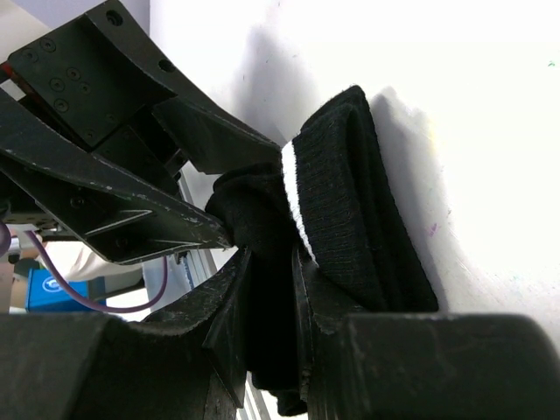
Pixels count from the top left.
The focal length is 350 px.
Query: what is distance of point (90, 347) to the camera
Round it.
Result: 0.03 metres.
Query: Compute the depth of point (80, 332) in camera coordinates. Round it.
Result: 0.03 metres.
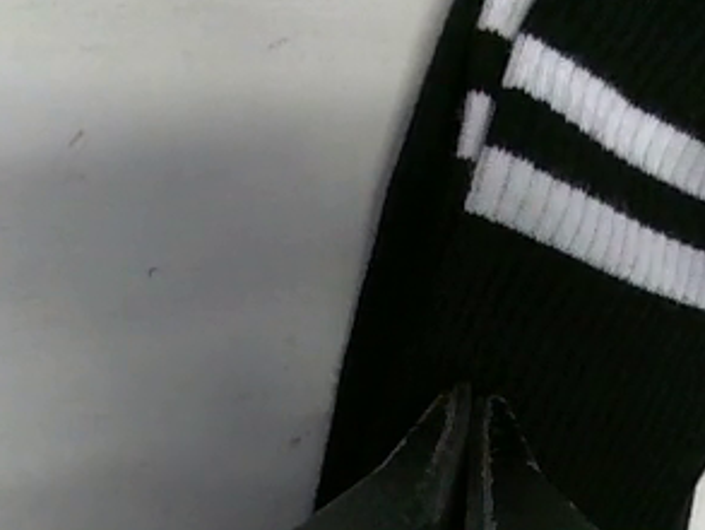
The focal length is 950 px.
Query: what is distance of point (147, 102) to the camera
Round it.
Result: 0.13 metres.
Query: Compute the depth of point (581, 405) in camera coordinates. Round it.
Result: 0.16 metres.
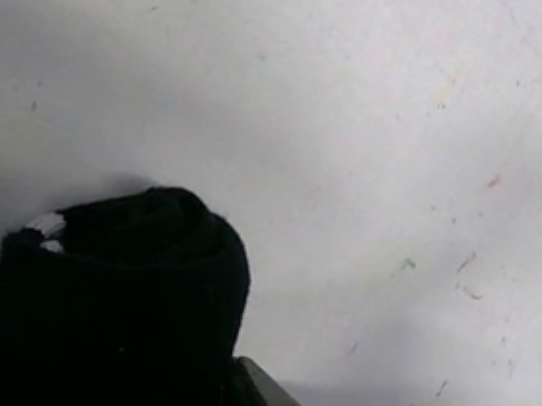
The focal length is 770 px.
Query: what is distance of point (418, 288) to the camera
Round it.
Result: 0.25 metres.
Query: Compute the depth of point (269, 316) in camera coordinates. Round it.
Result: 0.20 metres.
